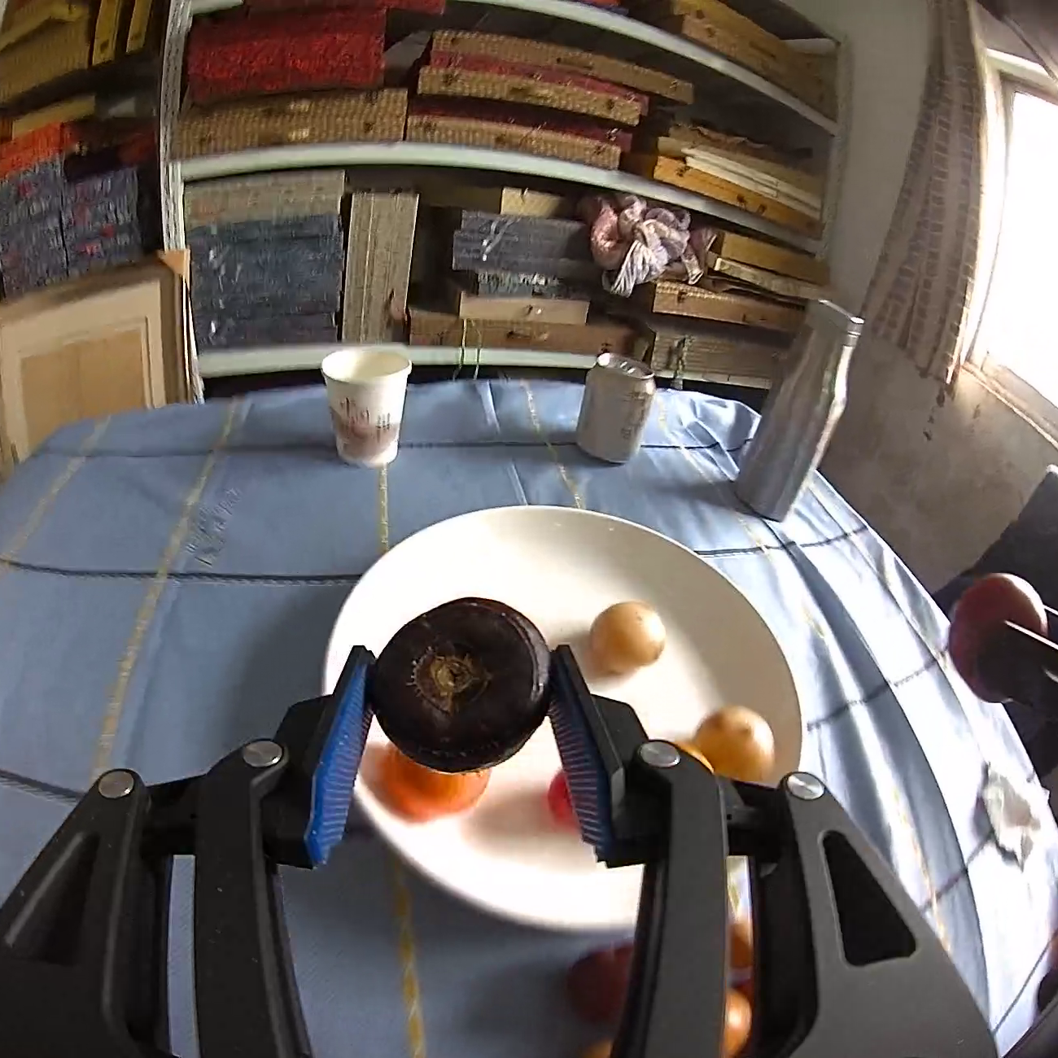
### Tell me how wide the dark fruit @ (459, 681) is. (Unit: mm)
42 mm

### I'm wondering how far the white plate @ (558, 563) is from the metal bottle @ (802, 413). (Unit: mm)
273 mm

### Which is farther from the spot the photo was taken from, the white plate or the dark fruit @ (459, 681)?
the white plate

